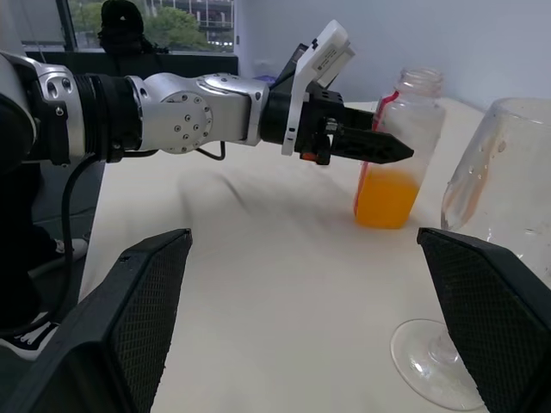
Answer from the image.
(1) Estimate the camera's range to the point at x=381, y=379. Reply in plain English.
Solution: From the viewpoint of this photo, the point at x=381, y=379 is 22.2 cm away.
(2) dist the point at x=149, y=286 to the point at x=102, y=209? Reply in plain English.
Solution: The distance from the point at x=149, y=286 to the point at x=102, y=209 is 33.5 cm.
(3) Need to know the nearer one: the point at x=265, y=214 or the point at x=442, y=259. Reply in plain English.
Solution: Depth-wise, of the point at x=265, y=214 and the point at x=442, y=259, the nearer is the point at x=442, y=259.
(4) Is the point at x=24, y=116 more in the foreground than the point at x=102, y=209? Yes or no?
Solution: yes
